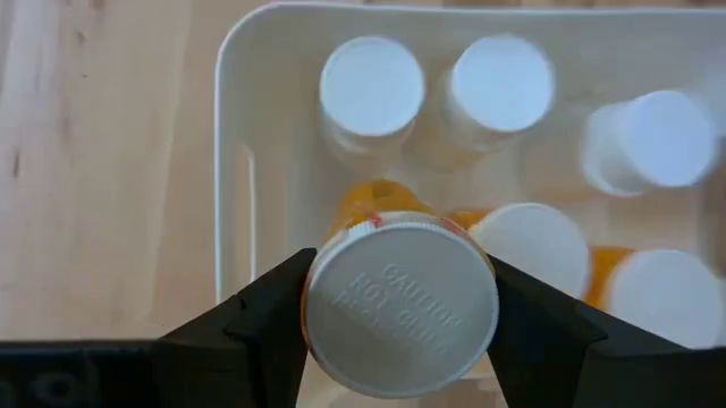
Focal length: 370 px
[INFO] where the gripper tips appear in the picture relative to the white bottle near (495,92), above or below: below
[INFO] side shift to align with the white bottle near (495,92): 37 millimetres right
